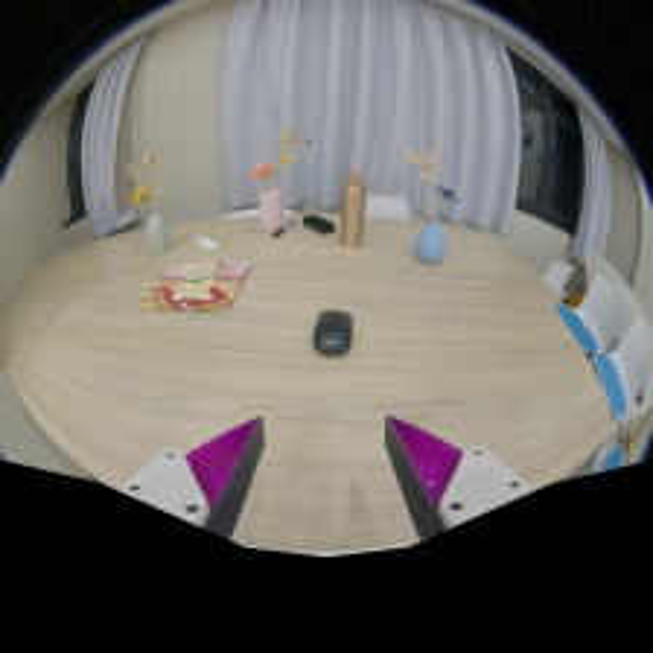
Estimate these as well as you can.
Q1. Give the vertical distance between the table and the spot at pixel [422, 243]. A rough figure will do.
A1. About 2 inches.

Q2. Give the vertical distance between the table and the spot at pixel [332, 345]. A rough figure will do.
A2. About 1 inch.

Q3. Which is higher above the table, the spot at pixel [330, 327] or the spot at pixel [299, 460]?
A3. The spot at pixel [330, 327].

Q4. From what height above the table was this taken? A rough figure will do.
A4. About 12 inches.

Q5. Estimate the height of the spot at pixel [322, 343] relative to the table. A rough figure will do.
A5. About 1 inch.

